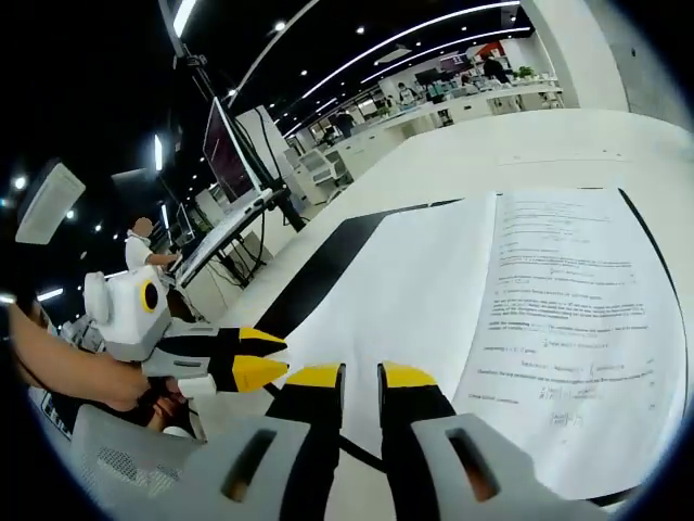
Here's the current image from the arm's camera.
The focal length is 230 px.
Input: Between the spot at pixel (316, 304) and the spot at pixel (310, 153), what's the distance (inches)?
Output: That's roughly 125.9 inches.
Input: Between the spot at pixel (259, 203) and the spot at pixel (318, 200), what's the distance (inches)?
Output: That's roughly 125.7 inches.
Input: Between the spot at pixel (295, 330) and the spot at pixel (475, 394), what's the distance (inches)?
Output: That's roughly 8.1 inches.
